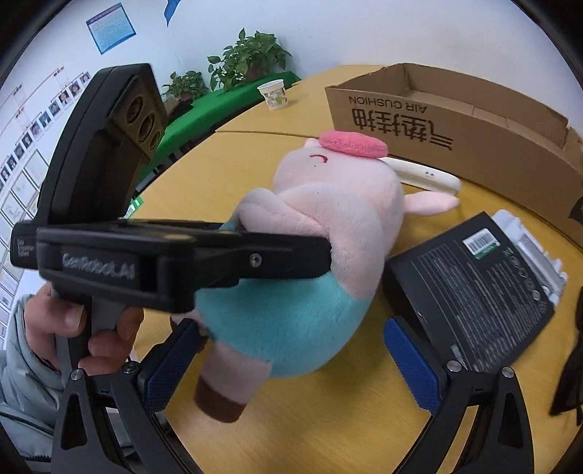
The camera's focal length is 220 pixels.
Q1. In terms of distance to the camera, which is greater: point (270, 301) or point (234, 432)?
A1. Point (234, 432)

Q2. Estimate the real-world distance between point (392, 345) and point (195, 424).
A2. 17.6 cm

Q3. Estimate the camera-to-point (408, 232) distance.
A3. 18.8 cm

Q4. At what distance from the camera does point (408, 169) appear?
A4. 19.8 cm

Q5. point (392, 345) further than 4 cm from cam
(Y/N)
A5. Y

